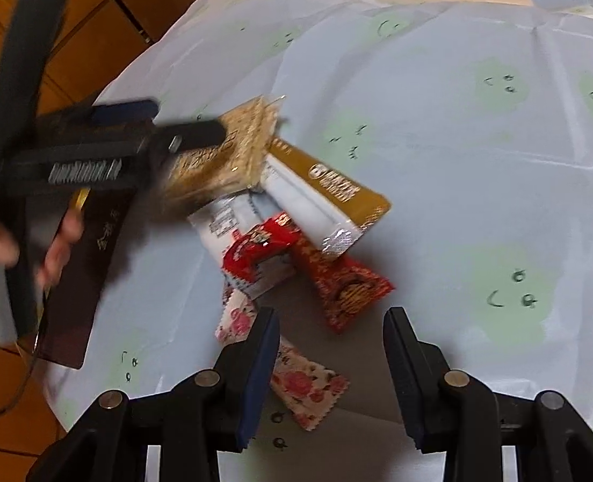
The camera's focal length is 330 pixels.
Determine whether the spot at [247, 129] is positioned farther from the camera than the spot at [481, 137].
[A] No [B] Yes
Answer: B
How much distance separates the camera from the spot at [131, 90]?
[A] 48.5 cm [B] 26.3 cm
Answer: A
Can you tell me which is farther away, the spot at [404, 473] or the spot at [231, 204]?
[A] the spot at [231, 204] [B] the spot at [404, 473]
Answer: A
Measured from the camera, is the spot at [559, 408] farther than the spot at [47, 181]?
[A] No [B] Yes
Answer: A
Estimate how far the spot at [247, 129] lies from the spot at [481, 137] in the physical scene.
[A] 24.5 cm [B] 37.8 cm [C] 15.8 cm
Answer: C
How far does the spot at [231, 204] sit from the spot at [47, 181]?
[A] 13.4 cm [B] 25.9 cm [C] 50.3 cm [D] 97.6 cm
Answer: A
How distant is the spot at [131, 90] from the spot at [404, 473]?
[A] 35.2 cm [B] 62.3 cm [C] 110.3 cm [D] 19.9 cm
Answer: B
